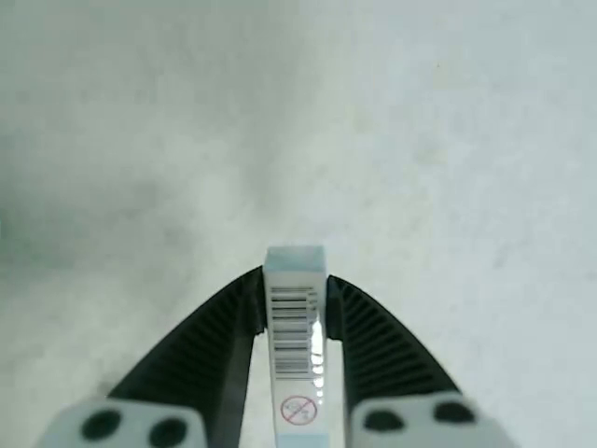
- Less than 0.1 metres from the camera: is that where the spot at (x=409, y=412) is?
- yes
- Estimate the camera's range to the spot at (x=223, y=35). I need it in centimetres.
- The camera is 16.3 centimetres from the spot at (x=223, y=35).
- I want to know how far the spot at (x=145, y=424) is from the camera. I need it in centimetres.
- Approximately 7.0 centimetres.
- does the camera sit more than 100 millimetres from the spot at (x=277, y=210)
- yes
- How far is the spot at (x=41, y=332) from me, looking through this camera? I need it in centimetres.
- The spot at (x=41, y=332) sits about 19.0 centimetres away.
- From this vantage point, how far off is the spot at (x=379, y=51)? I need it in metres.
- Somewhere near 0.169 metres.
